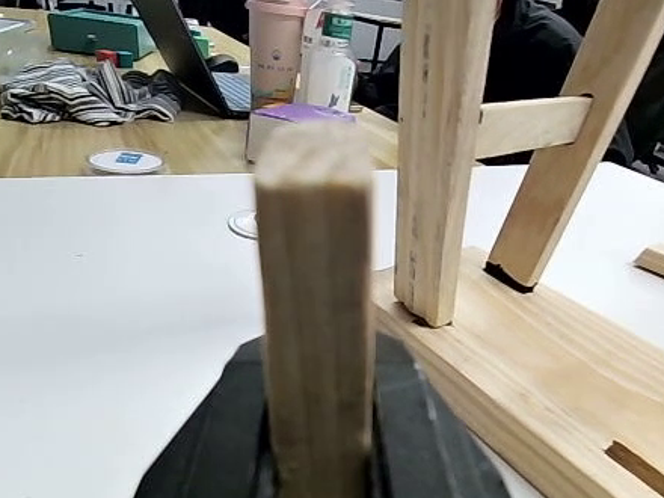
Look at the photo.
Input: the depth at the spot at pixel [154, 86]?
Output: Approx. 78.1 cm.
Input: Work out how far the spot at pixel [471, 159] is from the spot at pixel [648, 474].
Output: Approx. 16.1 cm.
Input: Is the spot at pixel [648, 474] in excess of 33 cm from the lens?
Output: No.
Input: Camera distance of the spot at pixel [242, 436]?
Output: Approx. 6.0 cm.
Input: Distance to the spot at pixel [586, 116] exceeds distance to the spot at pixel [23, 489] by how much?
Output: Approx. 11.3 cm.
Input: Please determine whether the spot at pixel [471, 159] is closer to the camera than the spot at pixel [385, 292].
Output: Yes.
